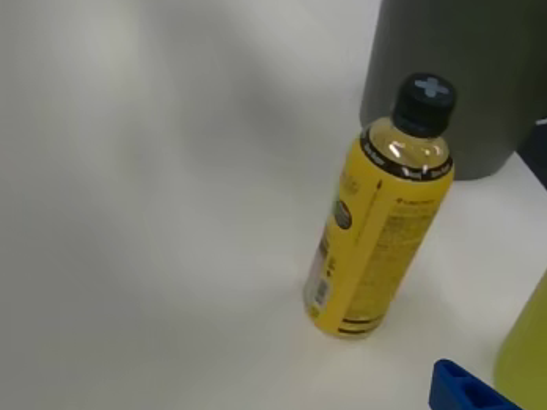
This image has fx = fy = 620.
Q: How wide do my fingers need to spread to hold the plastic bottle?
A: I'd say 5.7 cm.
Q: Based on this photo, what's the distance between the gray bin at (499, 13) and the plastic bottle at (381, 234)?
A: My estimate is 20.7 cm.
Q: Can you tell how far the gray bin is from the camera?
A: Estimated at 44.8 cm.
